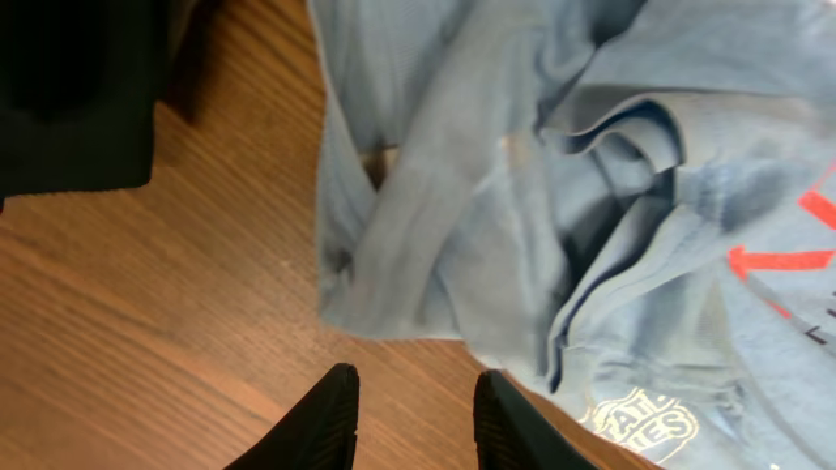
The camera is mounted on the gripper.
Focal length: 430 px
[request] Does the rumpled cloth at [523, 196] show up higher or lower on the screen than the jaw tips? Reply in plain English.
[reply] In the photo, the rumpled cloth at [523, 196] appears higher than the jaw tips.
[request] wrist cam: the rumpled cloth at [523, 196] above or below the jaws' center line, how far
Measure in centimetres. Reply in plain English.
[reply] 1.2 centimetres up relative to the gripper axis.
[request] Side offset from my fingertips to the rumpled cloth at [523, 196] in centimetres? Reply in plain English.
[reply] 4.2 centimetres right to line up with the rumpled cloth at [523, 196].
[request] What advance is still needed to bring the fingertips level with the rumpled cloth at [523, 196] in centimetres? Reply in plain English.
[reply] Close to 8.8 centimetres.
